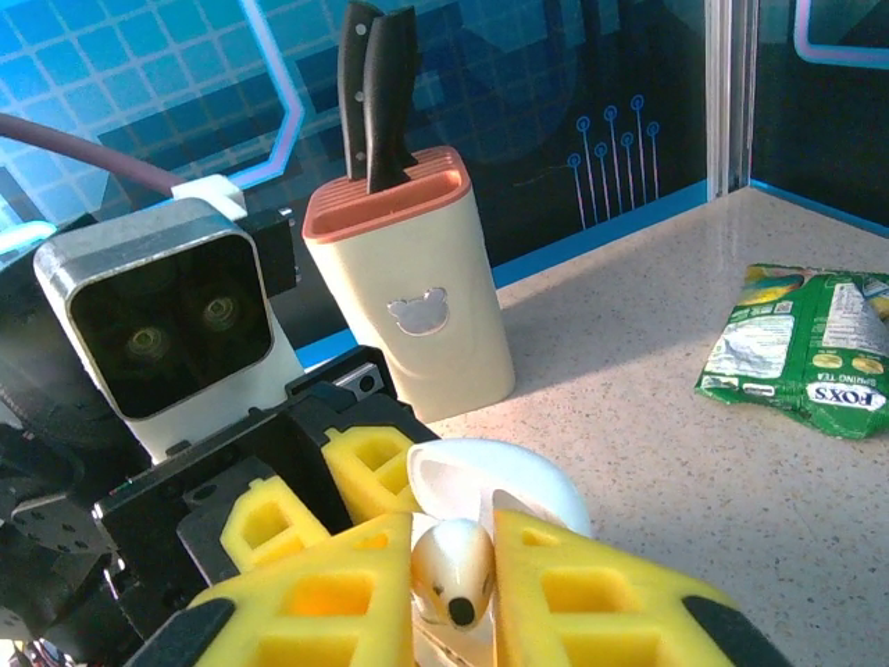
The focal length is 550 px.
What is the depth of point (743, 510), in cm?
35.3
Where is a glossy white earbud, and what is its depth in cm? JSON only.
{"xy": [452, 559], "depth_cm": 8.0}
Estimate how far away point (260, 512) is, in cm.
12.9
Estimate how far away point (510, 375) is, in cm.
49.6
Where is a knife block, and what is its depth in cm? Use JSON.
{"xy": [399, 256], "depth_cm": 39.8}
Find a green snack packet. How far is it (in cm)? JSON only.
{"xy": [800, 348], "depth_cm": 40.8}
